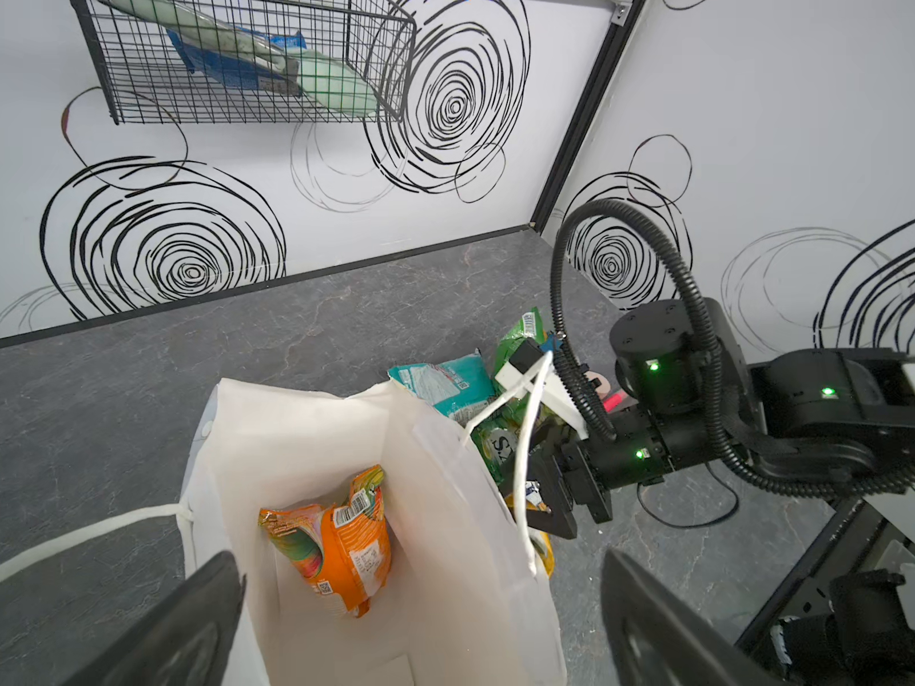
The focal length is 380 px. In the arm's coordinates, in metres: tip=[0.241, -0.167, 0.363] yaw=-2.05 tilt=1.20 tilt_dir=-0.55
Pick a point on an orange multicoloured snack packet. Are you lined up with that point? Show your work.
Orange multicoloured snack packet: at (335, 544)
Spot straight below the gripper: (354, 680)
Gap right in the image ≈ -0.029 m
Gap up in the image ≈ 0.081 m
Image right, in the arm's axes = (cos(yaw), sin(yaw)) = (cos(-2.05), sin(-2.05)) = (-0.461, -0.887)
Image up, in the arm's axes = (-sin(yaw), cos(yaw)) = (0.887, -0.461)
Move = gap right × image right + gap up × image up = -0.029 × (-0.461, -0.887) + 0.081 × (0.887, -0.461) = (0.085, -0.012) m
Target = tip + move = (0.241, -0.167) + (0.085, -0.012) = (0.326, -0.179) m
Length of the move = √(0.085² + (-0.012)²) = 0.086 m
Lined up (within 0.02 m)? 0.086 ≥ 0.02, so no
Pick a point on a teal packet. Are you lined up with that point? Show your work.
Teal packet: at (453, 384)
Spot straight below the gripper: (354, 680)
Gap right in the image ≈ 0.100 m
Gap up in the image ≈ 0.285 m
Image right, in the arm's axes = (cos(yaw), sin(yaw)) = (cos(-2.05), sin(-2.05)) = (-0.461, -0.887)
Image up, in the arm's axes = (-sin(yaw), cos(yaw)) = (0.887, -0.461)
Move = gap right × image right + gap up × image up = 0.100 × (-0.461, -0.887) + 0.285 × (0.887, -0.461) = (0.207, -0.220) m
Target = tip + move = (0.241, -0.167) + (0.207, -0.220) = (0.448, -0.387) m
Length of the move = √(0.207² + (-0.220)²) = 0.302 m
Lined up (within 0.02 m)? 0.302 ≥ 0.02, so no
